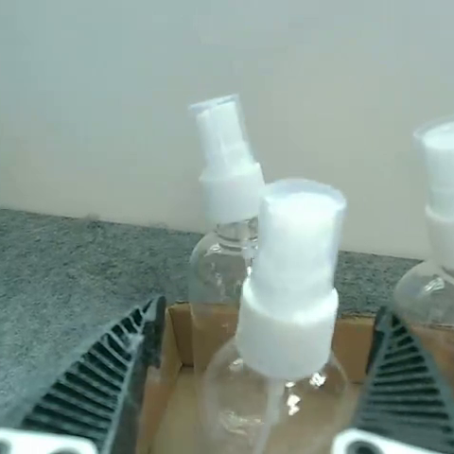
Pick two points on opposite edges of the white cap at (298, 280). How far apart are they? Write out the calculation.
Actual size: about 1.8 cm
Opposite edges: (251, 273), (333, 286)
Size in the image = sqrt((333 - 251)^2 + (286 - 273)^2) = 83 px
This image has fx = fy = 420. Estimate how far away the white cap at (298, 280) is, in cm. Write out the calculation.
Distance from the camera = focal length * actual size / size in the image = 420 * 1.8 / 83 = 9.1 cm
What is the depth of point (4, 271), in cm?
31.5
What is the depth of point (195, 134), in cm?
31.8
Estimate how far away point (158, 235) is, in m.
0.349
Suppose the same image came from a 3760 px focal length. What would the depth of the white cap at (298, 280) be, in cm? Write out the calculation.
Distance from the camera = focal length * actual size / size in the image = 3760 * 1.8 / 83 = 81.5 cm
